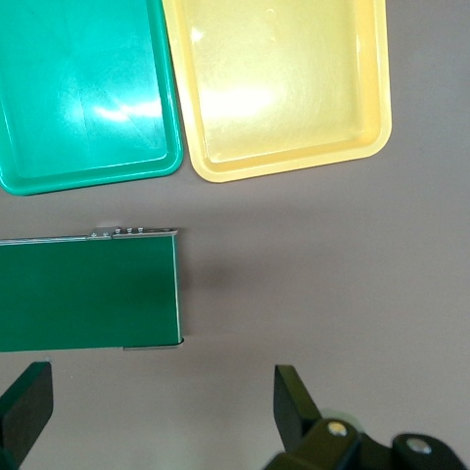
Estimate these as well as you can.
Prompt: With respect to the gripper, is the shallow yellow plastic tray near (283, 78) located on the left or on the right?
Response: That's right.

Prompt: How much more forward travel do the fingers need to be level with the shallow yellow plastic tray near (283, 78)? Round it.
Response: Around 36 cm to go.

